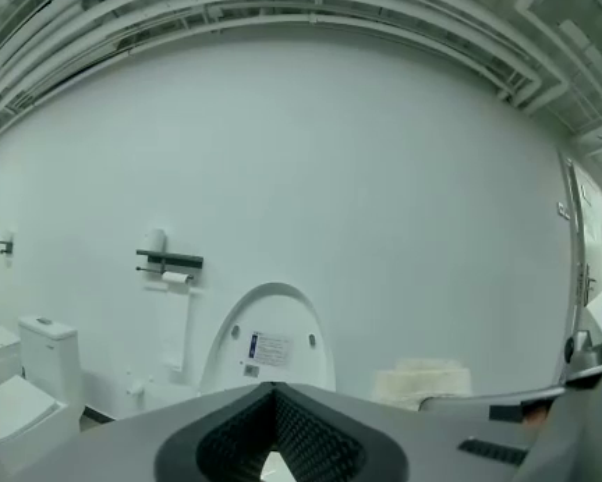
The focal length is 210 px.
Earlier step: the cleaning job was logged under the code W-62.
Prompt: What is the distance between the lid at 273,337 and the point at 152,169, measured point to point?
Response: roughly 100.1 cm

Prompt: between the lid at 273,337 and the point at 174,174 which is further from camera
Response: the point at 174,174

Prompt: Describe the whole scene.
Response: This looks like a bathroom or a mock-up of one, with a plain white wall and exposed pipes overhead. White toilet fixtures and a paper holder are along the wall, and the gripper fills the bottom of the view.

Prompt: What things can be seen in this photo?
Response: There are toilet fixtures, a raised white toilet lid with a label, a toilet paper roll on a dark holder, a folded pale cloth or towel, ceiling pipes and part of a gripper.

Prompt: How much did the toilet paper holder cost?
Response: Can't tell from the photo.

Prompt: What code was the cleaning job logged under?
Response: The cleaning job was logged under the code W-62.

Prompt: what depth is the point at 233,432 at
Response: roughly 5.7 cm

